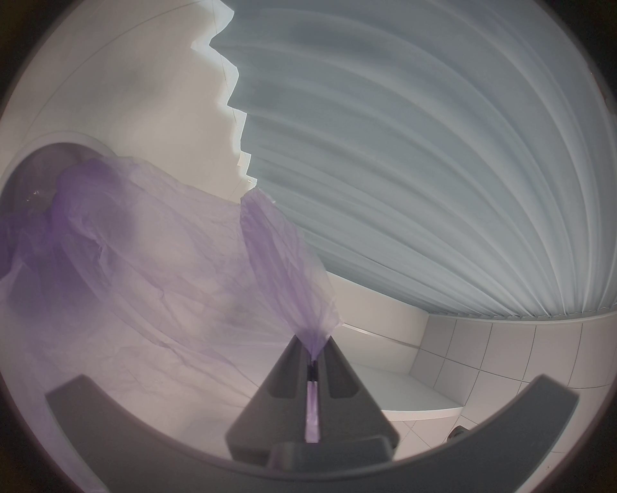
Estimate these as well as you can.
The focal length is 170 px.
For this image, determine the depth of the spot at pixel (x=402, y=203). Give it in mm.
609 mm.
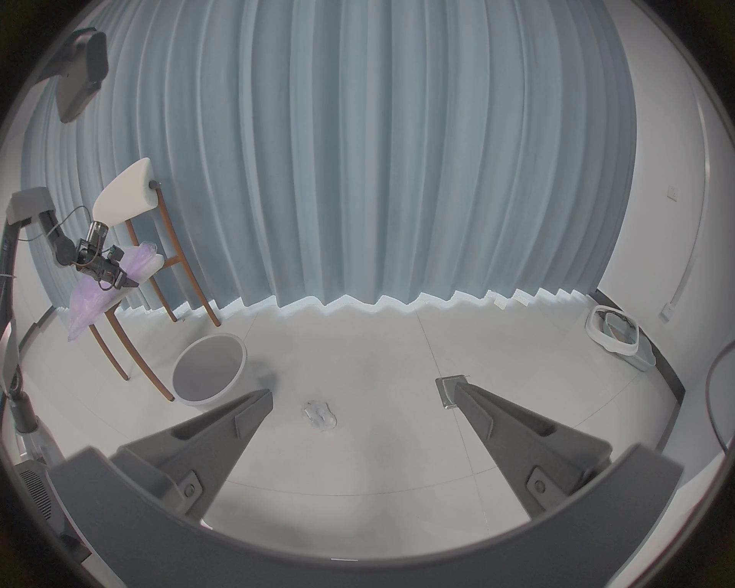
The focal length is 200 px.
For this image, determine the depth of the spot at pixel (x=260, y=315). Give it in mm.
917 mm.
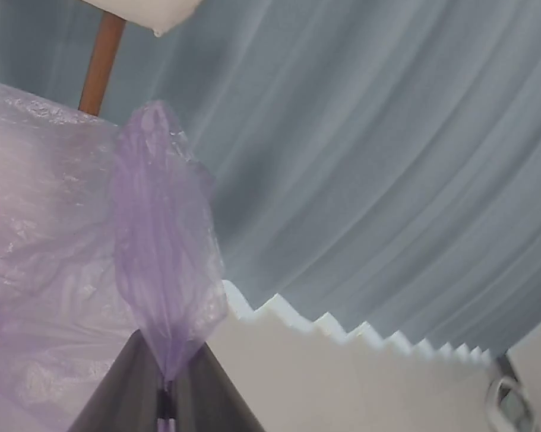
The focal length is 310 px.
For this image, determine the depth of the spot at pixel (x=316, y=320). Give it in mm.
997 mm.
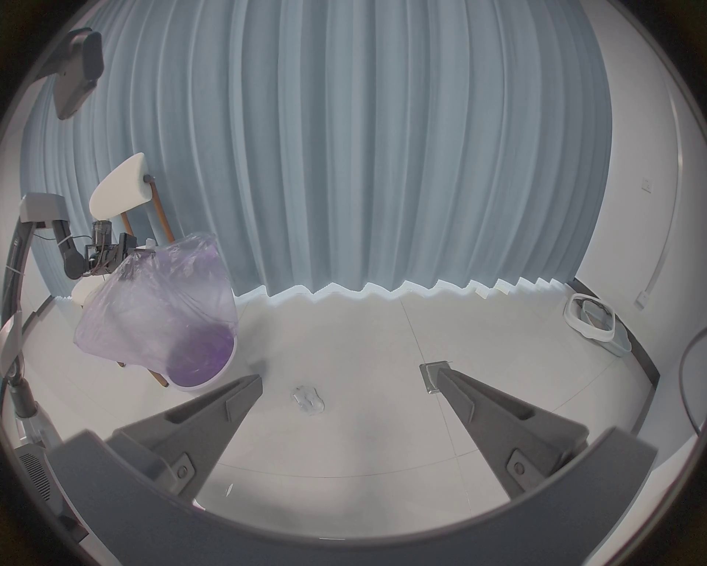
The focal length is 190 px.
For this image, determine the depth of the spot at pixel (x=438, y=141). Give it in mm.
580 mm.
